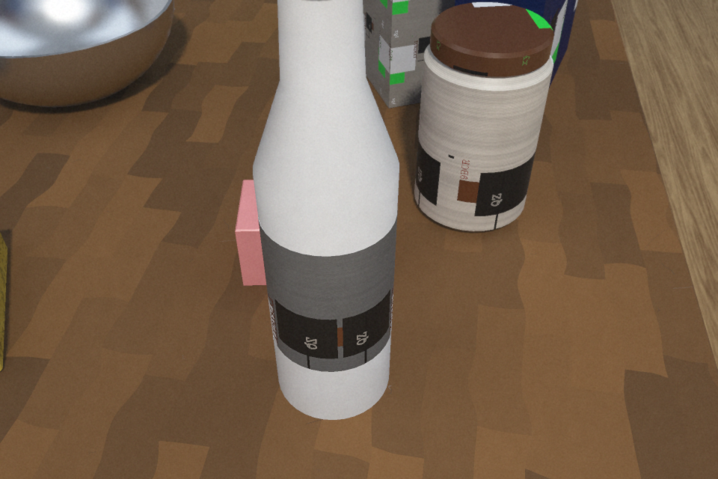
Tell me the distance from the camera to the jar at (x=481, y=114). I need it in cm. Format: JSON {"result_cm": 39.6}
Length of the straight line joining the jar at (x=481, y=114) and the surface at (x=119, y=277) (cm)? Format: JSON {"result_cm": 24.0}
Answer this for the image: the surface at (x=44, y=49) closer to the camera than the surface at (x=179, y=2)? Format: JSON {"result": true}
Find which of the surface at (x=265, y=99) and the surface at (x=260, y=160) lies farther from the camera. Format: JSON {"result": "surface at (x=265, y=99)"}
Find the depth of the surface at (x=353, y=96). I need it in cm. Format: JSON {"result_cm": 25.0}
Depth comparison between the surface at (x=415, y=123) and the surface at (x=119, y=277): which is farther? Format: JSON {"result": "surface at (x=415, y=123)"}
